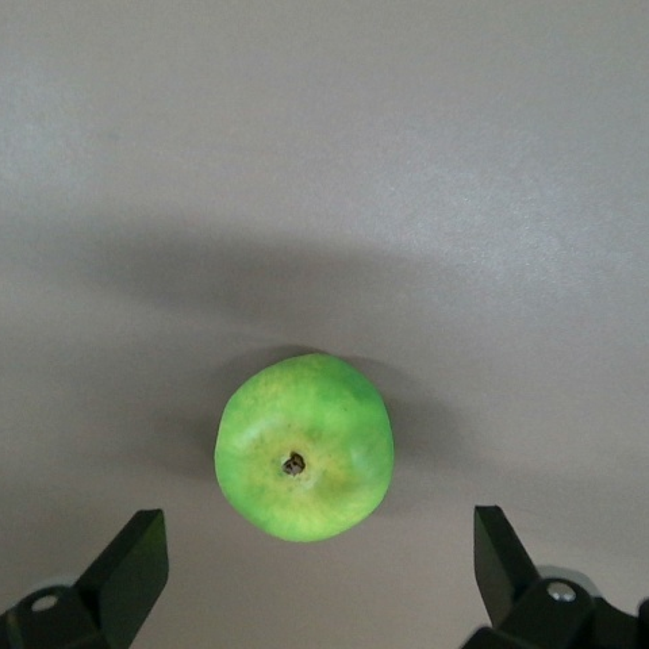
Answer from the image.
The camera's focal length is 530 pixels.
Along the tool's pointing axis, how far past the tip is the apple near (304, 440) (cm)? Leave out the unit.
3.5

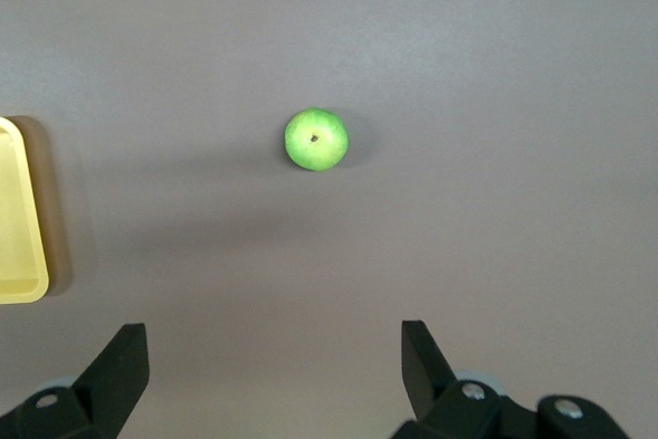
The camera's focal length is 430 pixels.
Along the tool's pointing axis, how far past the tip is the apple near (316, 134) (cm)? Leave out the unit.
34.9

